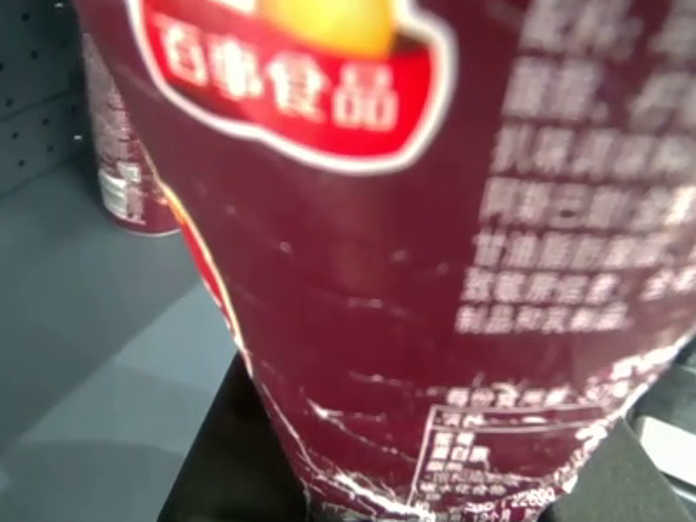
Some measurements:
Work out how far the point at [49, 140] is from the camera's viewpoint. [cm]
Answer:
Roughly 37.5 centimeters.
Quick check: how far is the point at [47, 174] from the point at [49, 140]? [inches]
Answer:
Roughly 1.0 inches.
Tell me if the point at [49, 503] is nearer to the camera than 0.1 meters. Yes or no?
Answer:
No.
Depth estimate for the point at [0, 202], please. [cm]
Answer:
Roughly 36.2 centimeters.
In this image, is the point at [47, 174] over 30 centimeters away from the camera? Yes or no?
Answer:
Yes.
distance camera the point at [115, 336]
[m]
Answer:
Roughly 0.327 meters.
